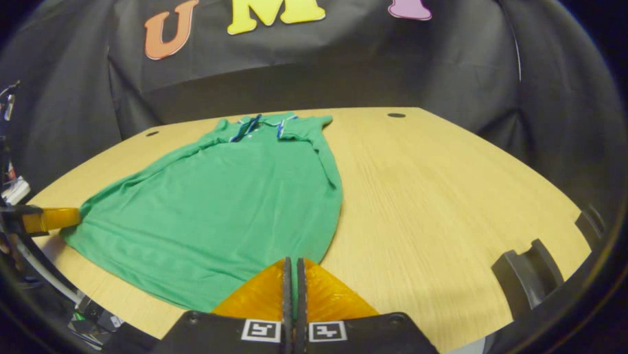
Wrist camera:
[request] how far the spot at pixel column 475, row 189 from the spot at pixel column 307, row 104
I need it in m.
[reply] 0.626 m
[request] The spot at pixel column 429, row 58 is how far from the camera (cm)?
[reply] 56.6 cm
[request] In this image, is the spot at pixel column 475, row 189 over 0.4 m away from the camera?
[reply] No
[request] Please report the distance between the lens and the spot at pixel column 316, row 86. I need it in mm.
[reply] 683 mm
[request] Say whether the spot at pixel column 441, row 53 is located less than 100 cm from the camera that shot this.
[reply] Yes
